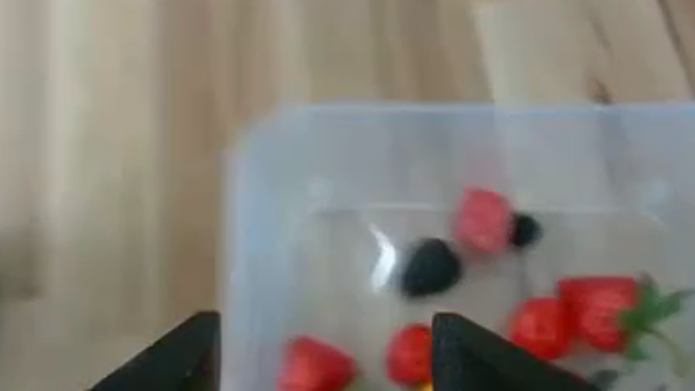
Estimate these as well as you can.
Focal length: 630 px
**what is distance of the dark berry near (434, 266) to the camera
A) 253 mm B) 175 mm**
A)

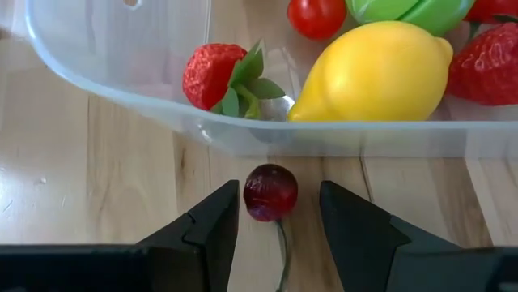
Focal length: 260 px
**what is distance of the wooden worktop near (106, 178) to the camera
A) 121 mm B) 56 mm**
A)

